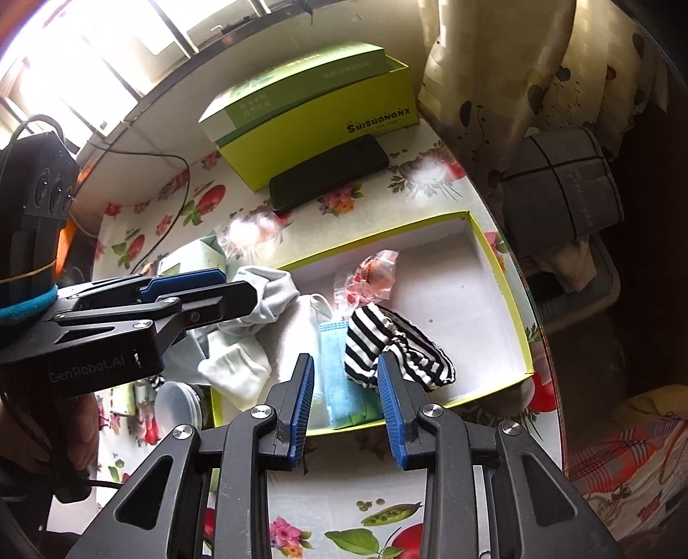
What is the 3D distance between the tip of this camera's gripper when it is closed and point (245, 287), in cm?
6.5

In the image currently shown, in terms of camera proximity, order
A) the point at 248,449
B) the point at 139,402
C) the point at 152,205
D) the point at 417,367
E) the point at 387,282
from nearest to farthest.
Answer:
the point at 248,449 < the point at 417,367 < the point at 387,282 < the point at 139,402 < the point at 152,205

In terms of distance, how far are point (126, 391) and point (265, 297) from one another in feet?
1.042

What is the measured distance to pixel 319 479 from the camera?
0.200 m

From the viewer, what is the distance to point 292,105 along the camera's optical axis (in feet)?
0.860

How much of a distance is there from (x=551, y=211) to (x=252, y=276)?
0.527 m

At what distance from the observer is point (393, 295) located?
0.788 feet

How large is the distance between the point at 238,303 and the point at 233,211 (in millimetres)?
294

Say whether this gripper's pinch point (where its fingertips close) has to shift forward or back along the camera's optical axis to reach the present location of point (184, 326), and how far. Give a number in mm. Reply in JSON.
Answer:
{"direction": "back", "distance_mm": 26}

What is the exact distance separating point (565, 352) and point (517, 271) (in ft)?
1.623

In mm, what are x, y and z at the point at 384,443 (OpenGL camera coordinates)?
(35, -130, -198)

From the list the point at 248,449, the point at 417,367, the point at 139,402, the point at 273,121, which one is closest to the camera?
the point at 248,449

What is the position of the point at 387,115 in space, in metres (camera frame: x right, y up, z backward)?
(0.061, 0.246, -0.304)

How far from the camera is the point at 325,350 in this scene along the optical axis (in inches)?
8.05

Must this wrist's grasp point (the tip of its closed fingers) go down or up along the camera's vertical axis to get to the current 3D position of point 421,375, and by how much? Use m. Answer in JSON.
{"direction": "down", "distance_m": 0.022}

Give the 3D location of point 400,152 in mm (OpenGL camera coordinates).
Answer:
(75, 184, -310)

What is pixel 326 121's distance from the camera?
0.295 meters

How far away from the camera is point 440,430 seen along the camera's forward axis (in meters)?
0.069

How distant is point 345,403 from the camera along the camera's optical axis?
186mm

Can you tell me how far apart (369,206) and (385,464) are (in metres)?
0.266

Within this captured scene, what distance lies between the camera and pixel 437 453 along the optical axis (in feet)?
0.201

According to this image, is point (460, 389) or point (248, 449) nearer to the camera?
point (248, 449)

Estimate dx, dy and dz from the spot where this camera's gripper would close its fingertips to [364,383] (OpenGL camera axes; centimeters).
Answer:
(1.4, -2.8, -4.9)

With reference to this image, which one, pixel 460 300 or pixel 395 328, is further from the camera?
pixel 460 300

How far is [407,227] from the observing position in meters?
0.228

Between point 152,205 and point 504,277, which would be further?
point 152,205

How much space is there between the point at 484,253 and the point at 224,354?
250 mm
